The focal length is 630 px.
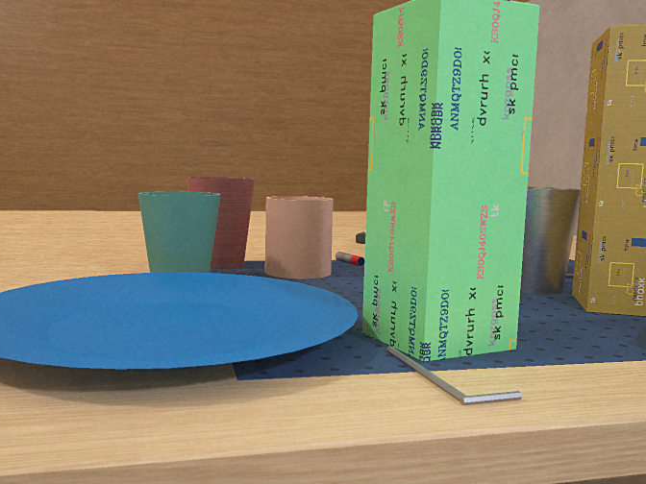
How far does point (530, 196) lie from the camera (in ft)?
1.810

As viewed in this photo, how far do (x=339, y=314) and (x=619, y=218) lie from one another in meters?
0.237

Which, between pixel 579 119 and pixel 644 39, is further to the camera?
pixel 579 119

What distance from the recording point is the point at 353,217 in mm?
1297

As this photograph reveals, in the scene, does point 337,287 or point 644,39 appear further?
point 337,287

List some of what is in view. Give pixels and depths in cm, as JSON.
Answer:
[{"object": "cup", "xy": [228, 217], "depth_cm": 63.1}, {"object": "plate", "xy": [151, 321], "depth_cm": 41.4}]

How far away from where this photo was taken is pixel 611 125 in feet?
1.572

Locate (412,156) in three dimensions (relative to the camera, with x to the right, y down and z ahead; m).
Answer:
(0.051, -0.049, 0.361)

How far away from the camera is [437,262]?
355mm

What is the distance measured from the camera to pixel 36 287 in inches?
17.60

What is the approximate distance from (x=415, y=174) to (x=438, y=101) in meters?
0.042

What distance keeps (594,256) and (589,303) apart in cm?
3.7

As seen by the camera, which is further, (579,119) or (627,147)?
(579,119)

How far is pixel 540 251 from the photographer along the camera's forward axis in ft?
1.829

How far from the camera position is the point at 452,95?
345 millimetres

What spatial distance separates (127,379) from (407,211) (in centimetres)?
18.0

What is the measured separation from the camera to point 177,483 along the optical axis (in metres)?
0.239

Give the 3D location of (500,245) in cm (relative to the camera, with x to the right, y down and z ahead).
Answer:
(10.4, 0.2, 37.5)
